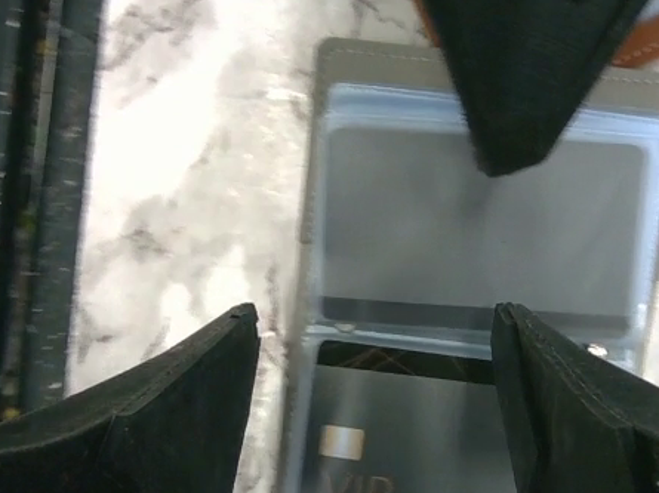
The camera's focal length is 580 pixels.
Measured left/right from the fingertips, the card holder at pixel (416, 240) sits 1.1 cm to the right.
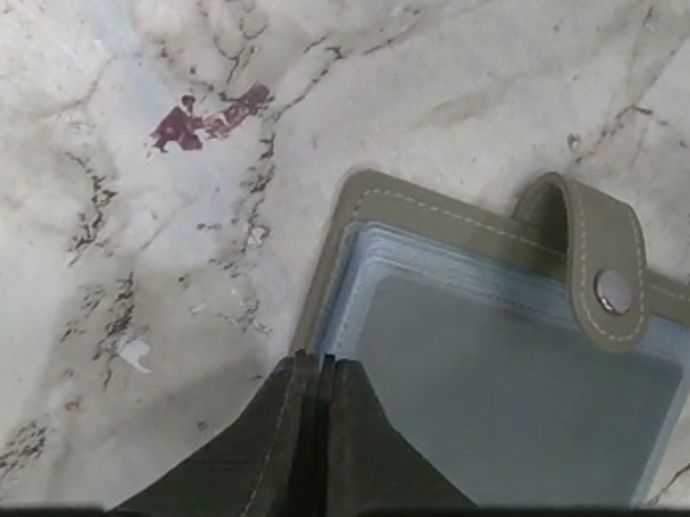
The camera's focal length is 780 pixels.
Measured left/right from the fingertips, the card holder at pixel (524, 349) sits 4.4 cm to the right.
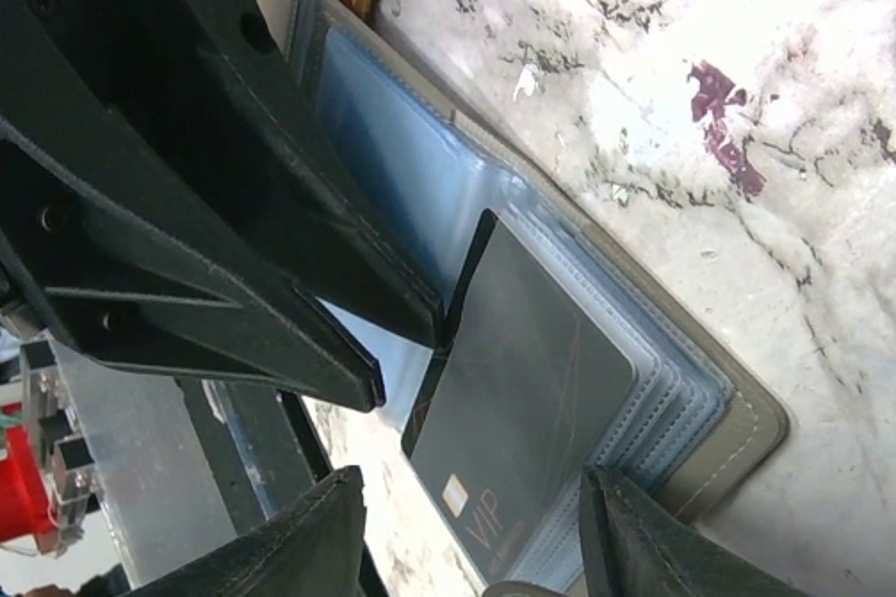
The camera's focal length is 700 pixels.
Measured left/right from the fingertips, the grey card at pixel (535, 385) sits 1.3 cm to the right.
